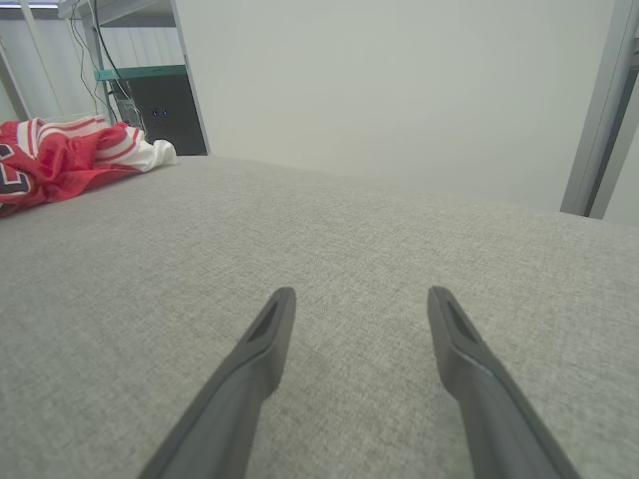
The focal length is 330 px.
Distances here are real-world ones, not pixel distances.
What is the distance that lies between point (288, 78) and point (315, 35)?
4.54 inches

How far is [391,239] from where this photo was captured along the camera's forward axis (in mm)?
197

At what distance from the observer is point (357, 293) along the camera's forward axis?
0.149m

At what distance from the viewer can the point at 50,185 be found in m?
0.305

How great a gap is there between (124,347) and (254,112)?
0.831 metres

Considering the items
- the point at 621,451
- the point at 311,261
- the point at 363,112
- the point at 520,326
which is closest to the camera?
the point at 621,451

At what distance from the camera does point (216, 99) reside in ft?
3.099

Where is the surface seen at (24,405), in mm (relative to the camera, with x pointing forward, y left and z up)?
(101, 89, -50)

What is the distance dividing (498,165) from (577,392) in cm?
52.9

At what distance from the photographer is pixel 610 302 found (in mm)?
109

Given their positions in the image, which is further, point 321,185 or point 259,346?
point 321,185

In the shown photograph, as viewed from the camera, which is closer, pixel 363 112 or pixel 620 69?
pixel 620 69

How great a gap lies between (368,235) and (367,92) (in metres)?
0.516

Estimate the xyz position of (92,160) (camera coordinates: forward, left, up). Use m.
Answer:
(0.336, 0.215, 0.074)

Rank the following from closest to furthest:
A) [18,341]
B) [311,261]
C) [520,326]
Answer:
[520,326], [18,341], [311,261]

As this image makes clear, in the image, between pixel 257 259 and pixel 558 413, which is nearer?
pixel 558 413

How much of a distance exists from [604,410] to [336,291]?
0.105 metres

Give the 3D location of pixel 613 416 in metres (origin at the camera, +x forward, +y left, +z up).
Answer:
(0.073, -0.077, -0.046)

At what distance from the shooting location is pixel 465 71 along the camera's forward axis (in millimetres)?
510

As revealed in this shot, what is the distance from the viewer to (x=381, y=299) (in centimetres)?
14.3

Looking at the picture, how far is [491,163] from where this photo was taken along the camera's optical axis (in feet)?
1.747

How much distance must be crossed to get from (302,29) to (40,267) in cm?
66.1

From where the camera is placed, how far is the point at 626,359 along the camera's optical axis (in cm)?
8.6
